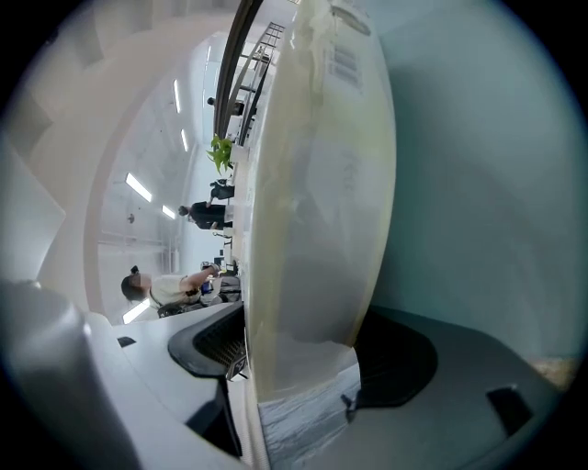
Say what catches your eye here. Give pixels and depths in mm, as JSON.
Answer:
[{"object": "box", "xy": [312, 184], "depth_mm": 56}]

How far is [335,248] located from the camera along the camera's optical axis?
0.198 ft

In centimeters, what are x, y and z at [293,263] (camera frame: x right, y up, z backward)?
(0.0, -1.2, -5.9)

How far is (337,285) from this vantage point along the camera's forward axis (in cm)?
6.3

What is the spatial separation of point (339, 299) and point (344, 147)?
7.3 cm

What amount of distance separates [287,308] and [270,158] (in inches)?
2.68

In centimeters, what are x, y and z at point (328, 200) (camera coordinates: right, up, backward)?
(1.5, 1.5, -5.7)

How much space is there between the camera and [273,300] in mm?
61

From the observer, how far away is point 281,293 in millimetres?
60

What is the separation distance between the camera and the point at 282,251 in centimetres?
5.8

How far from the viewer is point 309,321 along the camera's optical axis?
2.51 inches

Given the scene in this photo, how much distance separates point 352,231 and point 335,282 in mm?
25

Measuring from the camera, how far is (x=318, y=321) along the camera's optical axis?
0.064m

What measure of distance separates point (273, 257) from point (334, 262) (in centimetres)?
2.8

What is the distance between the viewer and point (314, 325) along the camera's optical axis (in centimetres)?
6.4
